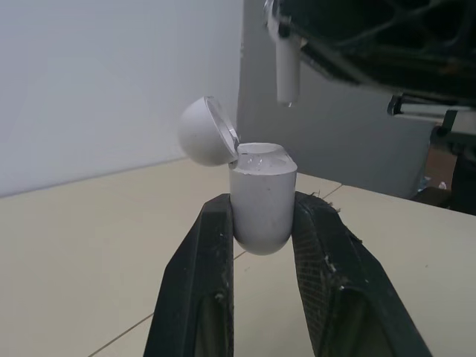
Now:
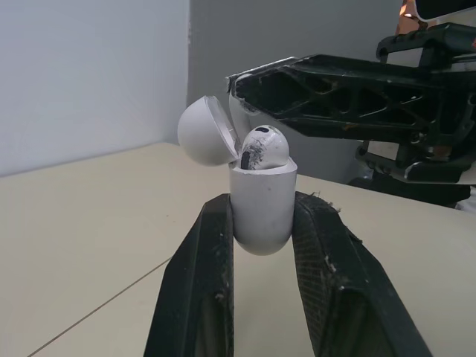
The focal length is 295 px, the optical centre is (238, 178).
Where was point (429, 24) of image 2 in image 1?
out of view
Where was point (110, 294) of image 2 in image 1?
hidden
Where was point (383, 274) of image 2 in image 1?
on the gripper
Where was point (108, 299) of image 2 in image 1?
hidden
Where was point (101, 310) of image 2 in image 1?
hidden
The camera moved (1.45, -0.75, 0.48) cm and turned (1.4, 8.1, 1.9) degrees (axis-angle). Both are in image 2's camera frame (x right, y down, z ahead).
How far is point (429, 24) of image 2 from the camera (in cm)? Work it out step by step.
Same point in image 1: out of view, so can't triangulate
Depth ~ 12.1 cm
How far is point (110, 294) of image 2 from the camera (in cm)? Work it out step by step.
Same point in image 1: hidden, so can't triangulate
Depth ~ 26.1 cm
